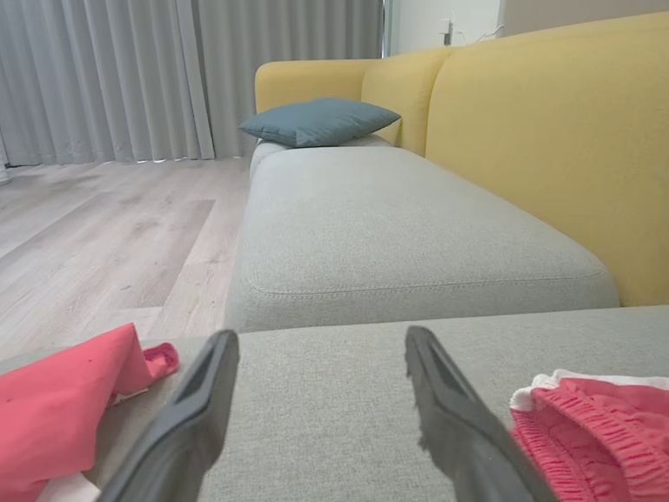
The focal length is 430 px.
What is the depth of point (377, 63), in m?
2.28
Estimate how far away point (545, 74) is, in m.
0.82
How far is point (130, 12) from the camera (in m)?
3.00
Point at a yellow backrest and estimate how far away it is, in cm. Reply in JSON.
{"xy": [584, 109], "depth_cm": 70.6}
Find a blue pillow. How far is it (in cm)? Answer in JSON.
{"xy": [324, 122], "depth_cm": 154.8}
